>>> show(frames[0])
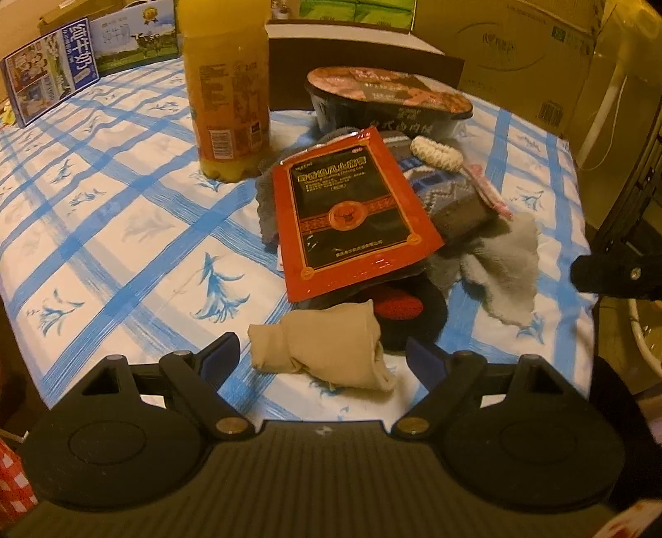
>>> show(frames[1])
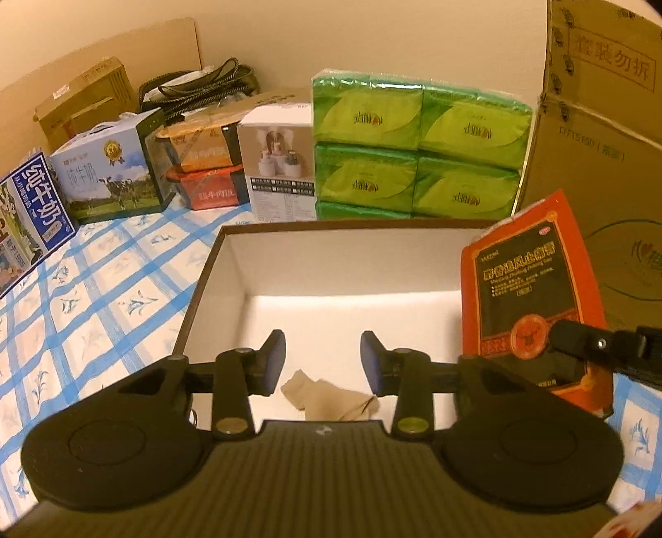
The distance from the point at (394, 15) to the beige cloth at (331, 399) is 0.99 m.
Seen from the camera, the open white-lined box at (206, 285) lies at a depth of 0.28 m.
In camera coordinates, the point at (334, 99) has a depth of 0.33 m.
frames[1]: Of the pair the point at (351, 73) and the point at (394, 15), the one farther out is the point at (394, 15).
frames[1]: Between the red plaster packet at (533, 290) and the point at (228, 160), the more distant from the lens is the point at (228, 160).
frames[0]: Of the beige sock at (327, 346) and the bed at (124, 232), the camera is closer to the beige sock.
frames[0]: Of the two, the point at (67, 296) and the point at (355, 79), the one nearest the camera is the point at (67, 296).
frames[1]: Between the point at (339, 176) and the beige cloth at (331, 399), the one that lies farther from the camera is the point at (339, 176).
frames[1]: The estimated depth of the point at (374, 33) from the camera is 0.77 m.
